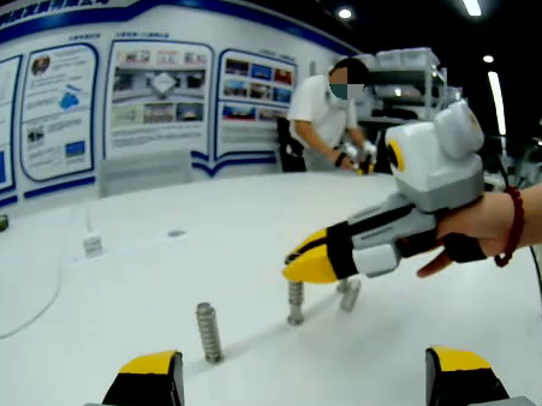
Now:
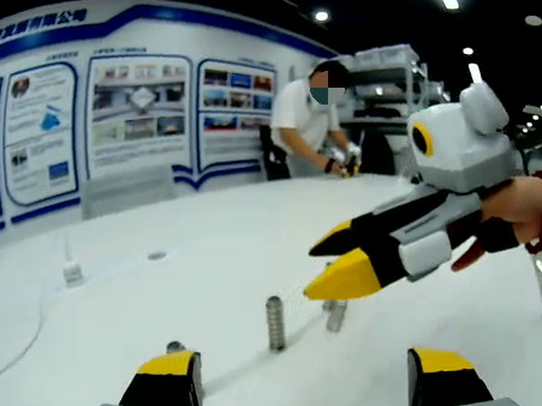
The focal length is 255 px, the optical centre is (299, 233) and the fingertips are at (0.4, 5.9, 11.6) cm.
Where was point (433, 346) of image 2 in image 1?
[450, 345]
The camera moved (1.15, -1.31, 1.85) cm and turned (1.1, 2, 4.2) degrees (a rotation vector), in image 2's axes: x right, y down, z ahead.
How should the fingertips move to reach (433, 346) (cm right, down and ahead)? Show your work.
In image 1: (450, 345)
Lens distortion: too large to triangulate
Estimated depth ≈ 21.4 cm
Right of the camera ≈ 13.4 cm
Down from the camera ≈ 11.4 cm
Offset = (right, down, depth) − fingertips = (13.4, 11.4, 21.4) − (0.4, 5.9, 11.6) = (13.0, 5.5, 9.8) cm
Between the fingers? no
